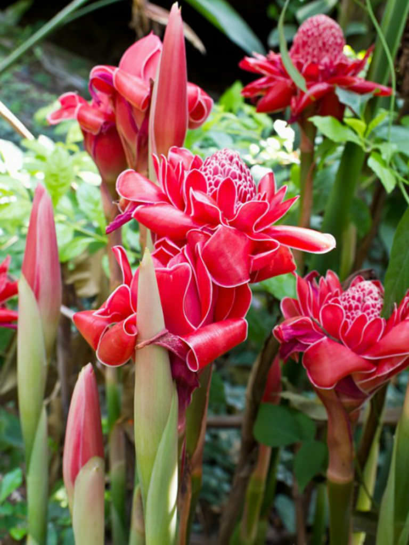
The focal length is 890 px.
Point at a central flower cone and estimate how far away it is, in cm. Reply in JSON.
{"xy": [231, 171], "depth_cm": 58.3}
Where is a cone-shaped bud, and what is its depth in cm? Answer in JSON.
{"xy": [44, 265], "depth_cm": 67.3}
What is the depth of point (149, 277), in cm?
52.2
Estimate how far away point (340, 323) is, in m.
0.643
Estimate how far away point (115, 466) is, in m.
0.806
